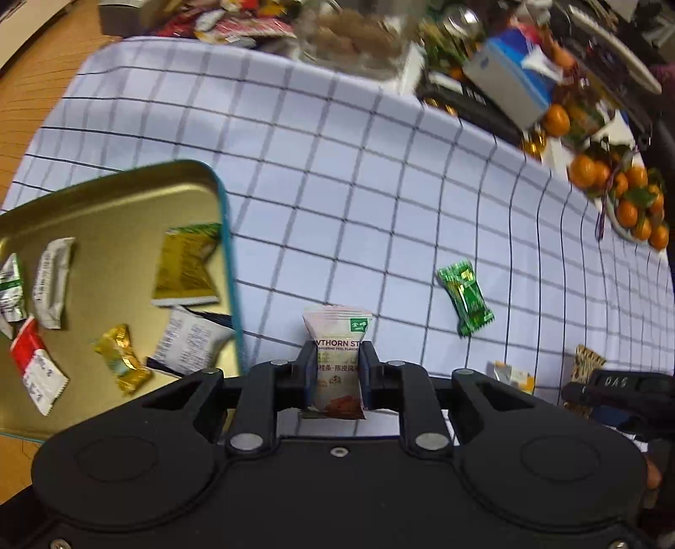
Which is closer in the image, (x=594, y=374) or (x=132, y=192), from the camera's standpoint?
(x=594, y=374)

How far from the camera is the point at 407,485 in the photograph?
0.157 feet

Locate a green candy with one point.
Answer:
[464, 298]

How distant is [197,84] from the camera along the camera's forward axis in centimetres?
22.9

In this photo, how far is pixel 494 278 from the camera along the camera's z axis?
0.871ft

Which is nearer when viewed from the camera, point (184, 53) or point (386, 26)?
point (184, 53)

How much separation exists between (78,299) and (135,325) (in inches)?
2.62

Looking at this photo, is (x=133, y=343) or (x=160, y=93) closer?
(x=133, y=343)

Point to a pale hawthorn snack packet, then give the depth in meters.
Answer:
[338, 334], 0.152 meters

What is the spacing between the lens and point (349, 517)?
0.133 ft

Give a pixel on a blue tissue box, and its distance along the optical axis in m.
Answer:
[511, 72], 0.251 m

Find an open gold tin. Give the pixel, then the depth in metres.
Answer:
(224, 237), 0.202 metres

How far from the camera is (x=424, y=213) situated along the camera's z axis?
27.1cm

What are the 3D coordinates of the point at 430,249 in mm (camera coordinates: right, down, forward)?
(76, -22, 262)

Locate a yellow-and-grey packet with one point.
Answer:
(511, 376)

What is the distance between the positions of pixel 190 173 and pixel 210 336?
133 mm

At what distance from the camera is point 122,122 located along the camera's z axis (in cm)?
22.0

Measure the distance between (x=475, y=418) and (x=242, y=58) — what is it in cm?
30.4

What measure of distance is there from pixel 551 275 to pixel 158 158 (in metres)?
0.405

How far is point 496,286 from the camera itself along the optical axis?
264mm

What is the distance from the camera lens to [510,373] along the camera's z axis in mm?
228

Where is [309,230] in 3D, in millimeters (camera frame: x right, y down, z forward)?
(-25, -36, 249)
